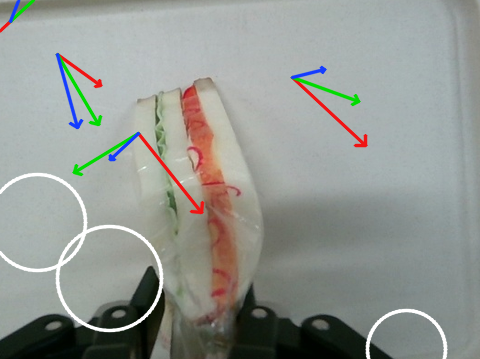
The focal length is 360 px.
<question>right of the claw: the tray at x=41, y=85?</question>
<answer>No.</answer>
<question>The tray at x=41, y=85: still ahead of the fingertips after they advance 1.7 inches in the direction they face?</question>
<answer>Yes.</answer>
